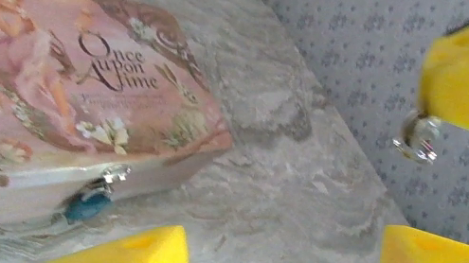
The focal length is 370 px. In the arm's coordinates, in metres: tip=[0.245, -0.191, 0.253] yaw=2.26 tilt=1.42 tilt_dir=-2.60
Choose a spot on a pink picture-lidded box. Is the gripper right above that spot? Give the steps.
Pink picture-lidded box: pixel (87, 79)
Going straight down, the gripper lands: below the picture
Error right in the picture: about -0.063 m
Error up in the picture: about 0.181 m
Picture right, in the arm's axes = (cos(yaw), sin(yaw)) = (cos(2.26), sin(2.26)) = (-0.636, 0.772)
Picture up, in the arm's axes = (-sin(yaw), cos(yaw)) = (-0.772, -0.636)
Move = error right * picture right + error up * picture up = -0.063 * (-0.636, 0.772) + 0.181 * (-0.772, -0.636) = (-0.100, -0.164) m
New position = tip + move = (0.245, -0.191) + (-0.100, -0.164) = (0.145, -0.355) m
Length of the move = sqrt((-0.100)^2 + (-0.164)^2) = 0.192 m
Lined up (within 0.02 m)? 0.192 >= 0.02, so no
